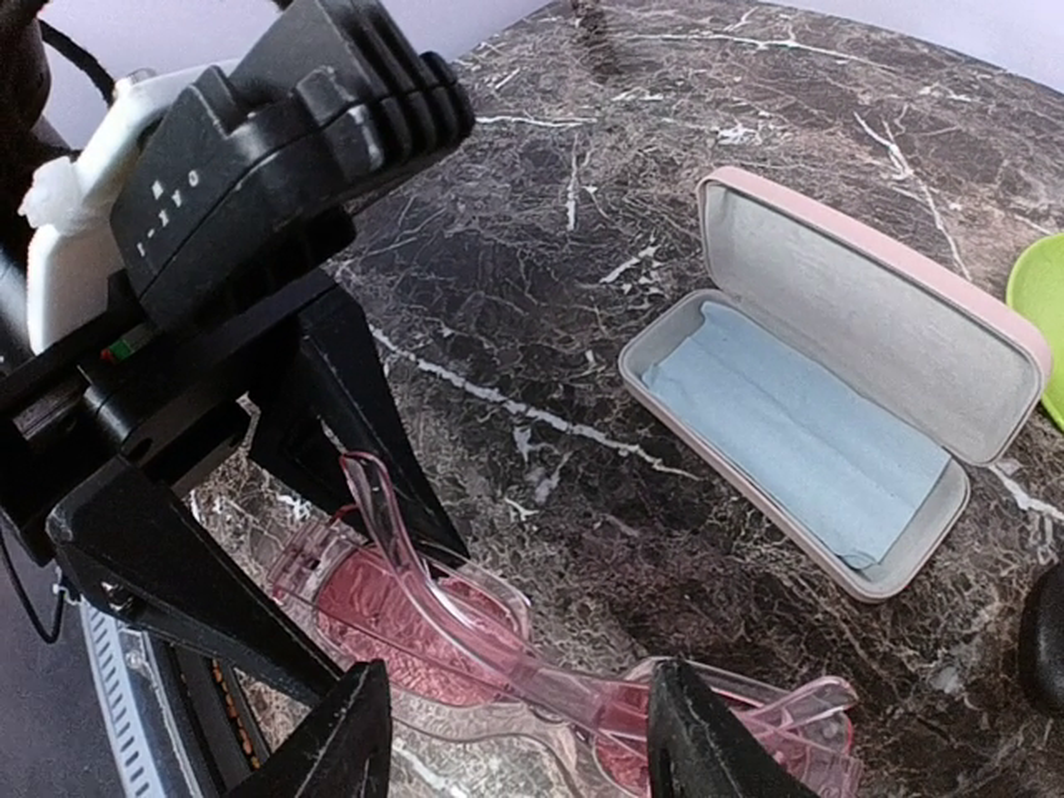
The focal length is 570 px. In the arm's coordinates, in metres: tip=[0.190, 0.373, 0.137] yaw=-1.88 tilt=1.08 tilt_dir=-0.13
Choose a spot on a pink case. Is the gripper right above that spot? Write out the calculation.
Pink case: pixel (921, 341)
Going straight down, the gripper lands at: (628, 715)
Gap right in the picture ≈ 0.135 m
Gap up in the picture ≈ 0.107 m
Picture right, in the arm's axes = (cos(yaw), sin(yaw)) = (cos(-1.88), sin(-1.88)) = (-0.304, -0.953)
Picture up, in the arm's axes = (-sin(yaw), cos(yaw)) = (0.953, -0.304)
Move = gap right · picture right + gap up · picture up = 0.135 · (-0.304, -0.953) + 0.107 · (0.953, -0.304) = (0.061, -0.161) m
New position = tip + move = (0.190, 0.373) + (0.061, -0.161) = (0.251, 0.212) m
Distance to move = √(0.061² + (-0.161)²) = 0.172 m
Lined up (within 0.02 m)? 0.172 ≥ 0.02, so no
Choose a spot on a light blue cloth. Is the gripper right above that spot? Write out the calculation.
Light blue cloth: pixel (837, 461)
Going straight down, the gripper lands at: (628, 715)
Gap right in the picture ≈ 0.098 m
Gap up in the picture ≈ 0.088 m
Picture right, in the arm's axes = (cos(yaw), sin(yaw)) = (cos(-1.88), sin(-1.88)) = (-0.304, -0.953)
Picture up, in the arm's axes = (-sin(yaw), cos(yaw)) = (0.953, -0.304)
Move = gap right · picture right + gap up · picture up = 0.098 · (-0.304, -0.953) + 0.088 · (0.953, -0.304) = (0.054, -0.120) m
New position = tip + move = (0.190, 0.373) + (0.054, -0.120) = (0.244, 0.253) m
Distance to move = √(0.054² + (-0.120)²) = 0.132 m
Lined up (within 0.02 m)? 0.132 ≥ 0.02, so no
